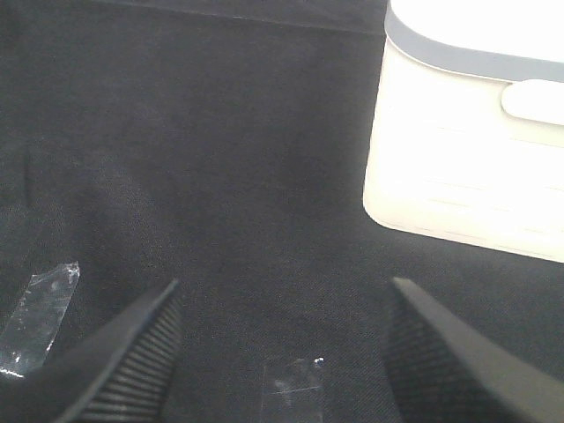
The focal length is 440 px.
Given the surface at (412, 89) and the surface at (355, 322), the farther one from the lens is the surface at (355, 322).
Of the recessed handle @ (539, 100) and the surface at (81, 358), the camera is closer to the surface at (81, 358).
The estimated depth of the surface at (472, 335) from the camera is 89 millimeters.
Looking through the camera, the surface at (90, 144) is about 487 millimeters away.
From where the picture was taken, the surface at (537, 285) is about 390 millimeters away.
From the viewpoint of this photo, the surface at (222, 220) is 427 millimeters away.
